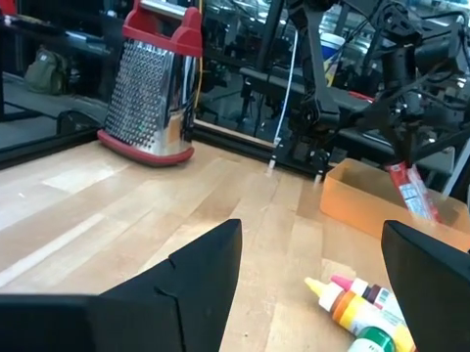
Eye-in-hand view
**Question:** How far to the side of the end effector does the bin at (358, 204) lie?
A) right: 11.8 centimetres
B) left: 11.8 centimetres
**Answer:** A) right: 11.8 centimetres

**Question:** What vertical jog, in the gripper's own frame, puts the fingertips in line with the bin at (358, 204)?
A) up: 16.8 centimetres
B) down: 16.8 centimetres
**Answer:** B) down: 16.8 centimetres

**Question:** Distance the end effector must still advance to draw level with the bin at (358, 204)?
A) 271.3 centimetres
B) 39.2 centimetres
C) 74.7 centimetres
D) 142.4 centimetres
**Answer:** B) 39.2 centimetres

